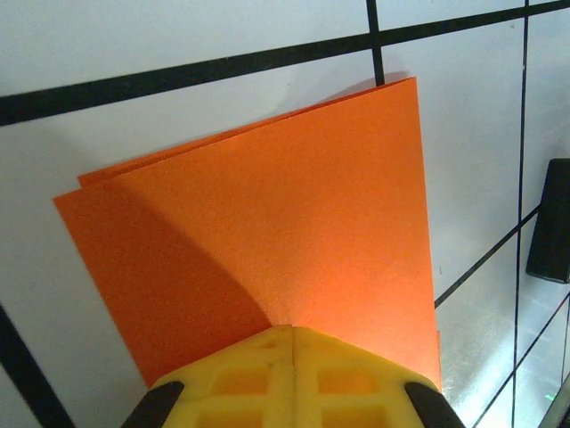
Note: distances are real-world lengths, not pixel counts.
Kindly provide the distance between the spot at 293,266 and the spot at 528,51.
Roughly 15.0 cm.
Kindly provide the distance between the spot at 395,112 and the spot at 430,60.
Roughly 2.5 cm.
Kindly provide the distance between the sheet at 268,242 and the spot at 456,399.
Roughly 15.0 cm.
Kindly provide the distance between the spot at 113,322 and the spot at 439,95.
Roughly 11.7 cm.
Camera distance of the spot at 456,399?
Roughly 17.2 cm.
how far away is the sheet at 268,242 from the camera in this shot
Roughly 8.4 cm.
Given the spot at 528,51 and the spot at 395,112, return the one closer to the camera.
The spot at 395,112.
